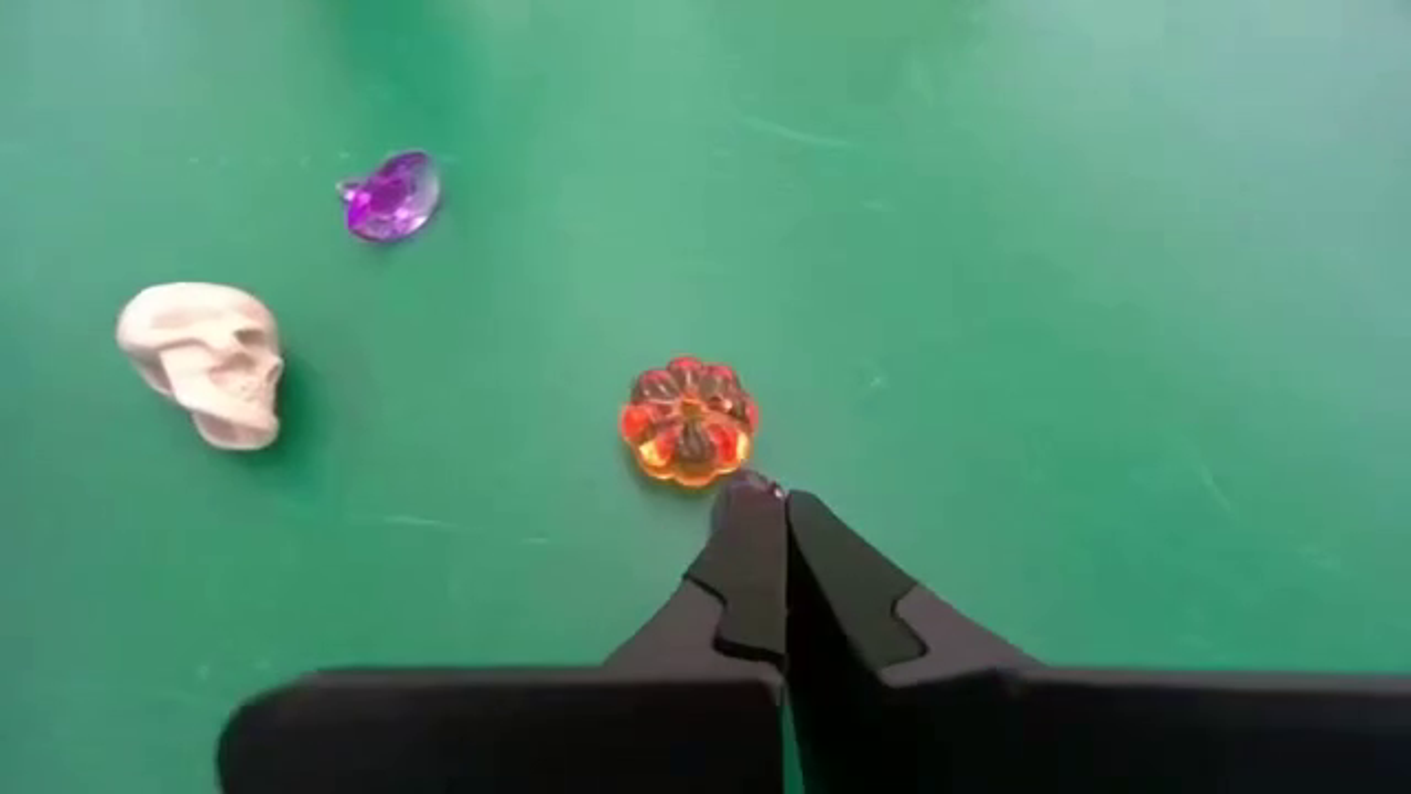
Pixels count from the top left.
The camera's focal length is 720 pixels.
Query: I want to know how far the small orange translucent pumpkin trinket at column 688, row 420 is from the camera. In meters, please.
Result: 0.13 m
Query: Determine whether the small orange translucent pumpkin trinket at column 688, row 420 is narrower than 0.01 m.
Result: no
